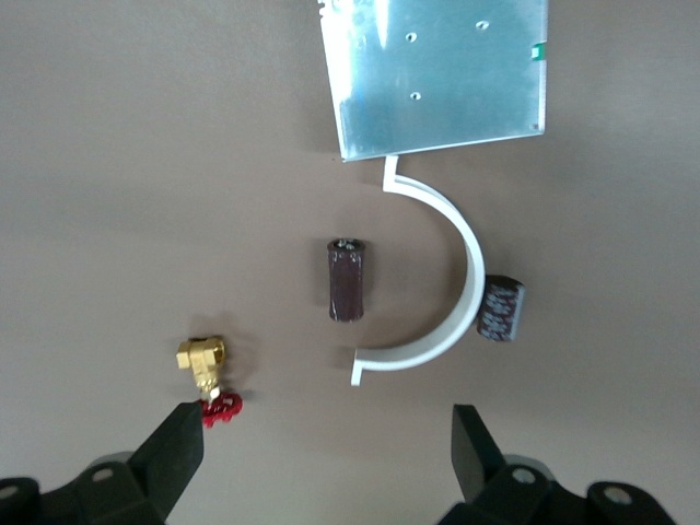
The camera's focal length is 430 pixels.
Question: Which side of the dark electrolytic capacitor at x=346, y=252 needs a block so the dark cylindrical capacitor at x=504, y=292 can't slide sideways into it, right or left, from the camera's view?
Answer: right

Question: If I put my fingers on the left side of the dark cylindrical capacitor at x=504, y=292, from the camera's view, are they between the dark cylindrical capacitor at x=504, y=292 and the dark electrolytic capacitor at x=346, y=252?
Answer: yes

